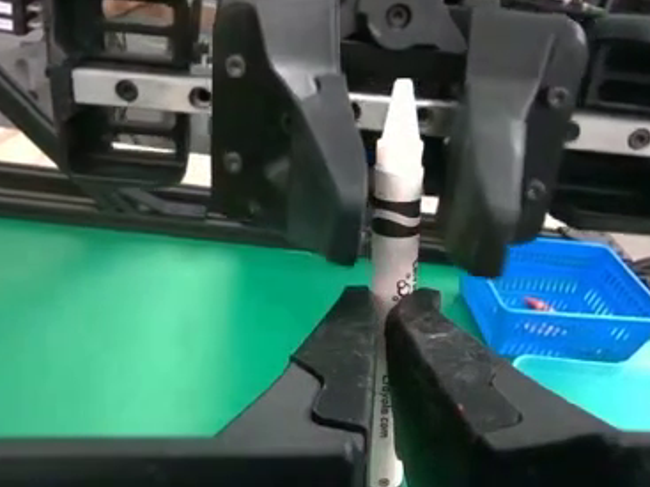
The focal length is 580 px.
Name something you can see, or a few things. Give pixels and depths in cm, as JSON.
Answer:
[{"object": "silver-grey crayon", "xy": [394, 193], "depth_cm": 9.9}]

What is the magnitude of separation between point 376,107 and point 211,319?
0.322 meters

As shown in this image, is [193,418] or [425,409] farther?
[193,418]

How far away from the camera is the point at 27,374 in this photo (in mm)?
370

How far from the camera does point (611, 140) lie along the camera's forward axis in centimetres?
15.6

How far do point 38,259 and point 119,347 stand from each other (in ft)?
0.420

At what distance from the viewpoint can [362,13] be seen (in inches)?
6.13

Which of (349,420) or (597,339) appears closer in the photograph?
(349,420)

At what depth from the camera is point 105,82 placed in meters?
0.154

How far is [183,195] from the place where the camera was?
22.23 inches

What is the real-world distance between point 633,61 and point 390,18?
70 mm

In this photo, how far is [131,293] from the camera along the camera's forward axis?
1.493 ft

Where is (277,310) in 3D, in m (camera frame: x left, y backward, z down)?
(0.038, -0.468, 0.054)

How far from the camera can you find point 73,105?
15.8 centimetres

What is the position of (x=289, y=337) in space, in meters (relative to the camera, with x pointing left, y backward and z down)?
(0.027, -0.444, 0.071)

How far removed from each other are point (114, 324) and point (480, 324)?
0.936ft

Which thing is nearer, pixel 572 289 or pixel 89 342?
pixel 89 342

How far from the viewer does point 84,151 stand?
171 millimetres
